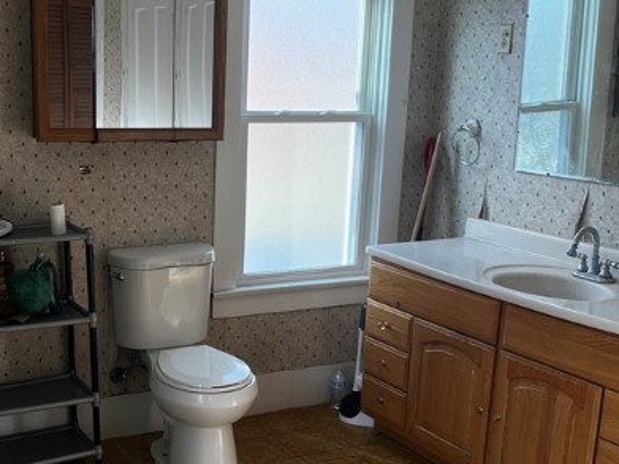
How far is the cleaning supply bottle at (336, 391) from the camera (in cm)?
419.7
